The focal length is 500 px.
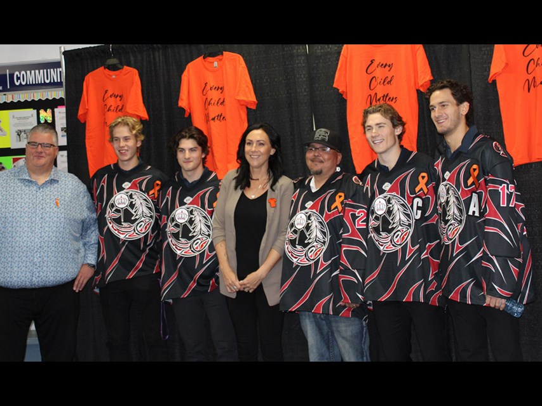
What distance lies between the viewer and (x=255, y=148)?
9.55 feet

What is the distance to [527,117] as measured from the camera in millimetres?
3048

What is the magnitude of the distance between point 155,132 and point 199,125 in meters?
0.48

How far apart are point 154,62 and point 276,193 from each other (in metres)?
1.84

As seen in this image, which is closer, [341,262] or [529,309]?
[341,262]

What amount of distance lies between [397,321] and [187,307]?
1.27 m

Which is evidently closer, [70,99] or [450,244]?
[450,244]

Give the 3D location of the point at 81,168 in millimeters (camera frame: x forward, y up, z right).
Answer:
(4142, 288, -1579)

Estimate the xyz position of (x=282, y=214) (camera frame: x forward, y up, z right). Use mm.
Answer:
(2857, -64, 66)

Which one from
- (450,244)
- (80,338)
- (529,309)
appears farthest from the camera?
(80,338)

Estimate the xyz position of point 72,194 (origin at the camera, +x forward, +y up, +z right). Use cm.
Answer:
(313, 5, -125)

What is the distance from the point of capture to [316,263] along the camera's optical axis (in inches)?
109

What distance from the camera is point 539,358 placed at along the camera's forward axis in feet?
10.4

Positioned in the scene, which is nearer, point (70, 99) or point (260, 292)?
point (260, 292)

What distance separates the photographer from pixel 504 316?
235 cm

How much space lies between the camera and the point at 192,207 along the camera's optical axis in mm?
3110

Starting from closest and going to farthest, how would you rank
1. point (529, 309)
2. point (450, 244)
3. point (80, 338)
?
point (450, 244) < point (529, 309) < point (80, 338)

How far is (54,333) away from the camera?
9.75ft

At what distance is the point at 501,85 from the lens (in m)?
3.12

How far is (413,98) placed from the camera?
333 centimetres

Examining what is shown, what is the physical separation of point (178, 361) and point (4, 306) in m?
1.43

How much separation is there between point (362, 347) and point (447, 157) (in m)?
1.14

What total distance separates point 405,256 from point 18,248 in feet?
7.18
